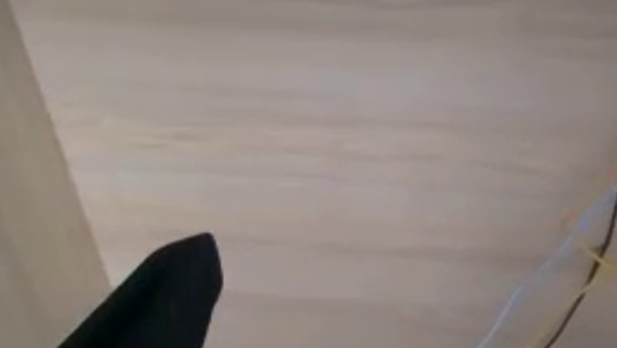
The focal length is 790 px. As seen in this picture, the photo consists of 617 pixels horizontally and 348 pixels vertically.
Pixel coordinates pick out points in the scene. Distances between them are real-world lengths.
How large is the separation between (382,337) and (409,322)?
2.29 inches

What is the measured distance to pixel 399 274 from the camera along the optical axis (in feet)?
3.927

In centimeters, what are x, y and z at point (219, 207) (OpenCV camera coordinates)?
(-11.4, 5.2, 117.2)

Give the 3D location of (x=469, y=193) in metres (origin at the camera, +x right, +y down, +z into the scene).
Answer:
(0.216, 0.027, 1.079)

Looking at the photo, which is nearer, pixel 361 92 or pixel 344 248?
pixel 361 92

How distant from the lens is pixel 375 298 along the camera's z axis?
1237mm

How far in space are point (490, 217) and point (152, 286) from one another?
3.361ft

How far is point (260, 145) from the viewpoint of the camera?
3.592ft

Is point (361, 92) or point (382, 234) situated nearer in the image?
point (361, 92)

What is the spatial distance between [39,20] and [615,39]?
651 mm

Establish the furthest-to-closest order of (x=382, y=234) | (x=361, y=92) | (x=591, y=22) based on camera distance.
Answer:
(x=382, y=234), (x=361, y=92), (x=591, y=22)

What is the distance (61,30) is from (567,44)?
1.898 ft

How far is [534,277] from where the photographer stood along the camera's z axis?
1150 millimetres

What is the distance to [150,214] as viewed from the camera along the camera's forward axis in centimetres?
120.4

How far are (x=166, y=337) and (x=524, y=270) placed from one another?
1.096 metres

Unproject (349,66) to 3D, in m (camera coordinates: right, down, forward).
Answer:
(0.054, -0.122, 0.997)

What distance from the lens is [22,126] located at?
3.515 feet

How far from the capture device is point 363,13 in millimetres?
951

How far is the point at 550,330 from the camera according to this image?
121.1cm

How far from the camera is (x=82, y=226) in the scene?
1209 mm

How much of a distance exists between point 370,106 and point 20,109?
40.8 cm

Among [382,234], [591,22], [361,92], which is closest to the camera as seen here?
[591,22]

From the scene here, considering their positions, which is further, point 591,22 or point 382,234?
point 382,234
